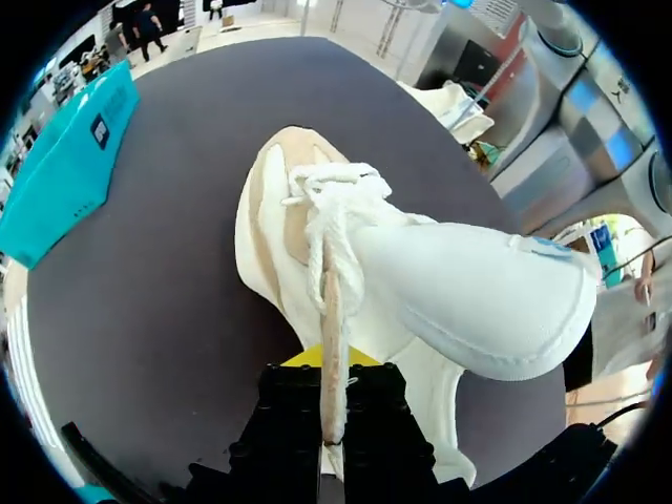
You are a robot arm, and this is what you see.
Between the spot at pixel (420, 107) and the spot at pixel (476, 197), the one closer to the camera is the spot at pixel (476, 197).
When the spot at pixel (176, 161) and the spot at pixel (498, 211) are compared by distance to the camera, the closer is the spot at pixel (176, 161).
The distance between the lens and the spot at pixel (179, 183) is 21.9cm.
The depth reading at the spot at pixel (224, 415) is 14.8cm.
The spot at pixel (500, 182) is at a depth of 56.1cm.
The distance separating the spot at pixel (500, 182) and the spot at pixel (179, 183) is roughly 84.4cm.
